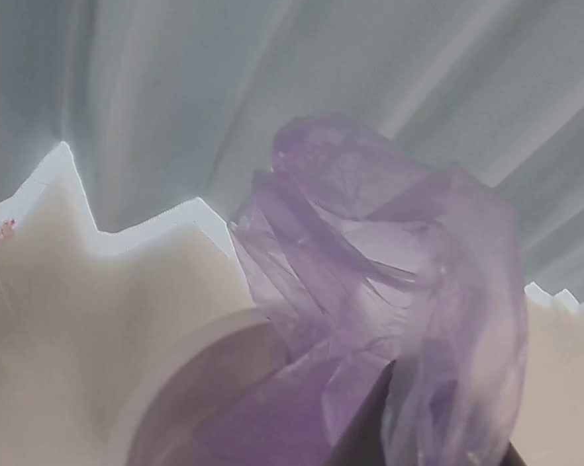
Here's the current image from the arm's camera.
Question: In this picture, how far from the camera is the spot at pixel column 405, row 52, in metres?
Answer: 0.222 m.

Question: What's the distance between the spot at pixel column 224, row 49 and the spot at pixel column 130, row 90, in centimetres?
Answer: 8.3 cm.

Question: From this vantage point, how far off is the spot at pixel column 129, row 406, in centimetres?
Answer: 16.0 cm.

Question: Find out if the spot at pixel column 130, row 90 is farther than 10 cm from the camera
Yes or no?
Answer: Yes.

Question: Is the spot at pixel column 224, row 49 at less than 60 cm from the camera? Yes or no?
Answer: Yes.

